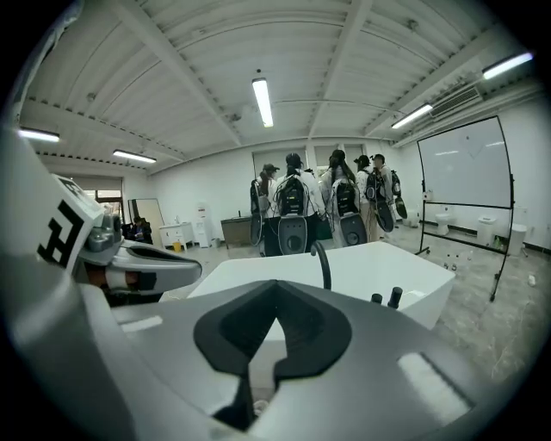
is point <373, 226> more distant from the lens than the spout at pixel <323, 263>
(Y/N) Y
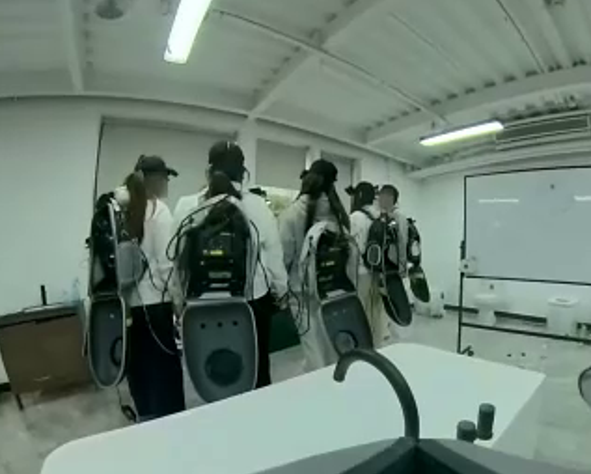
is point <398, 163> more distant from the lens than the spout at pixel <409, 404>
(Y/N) Y
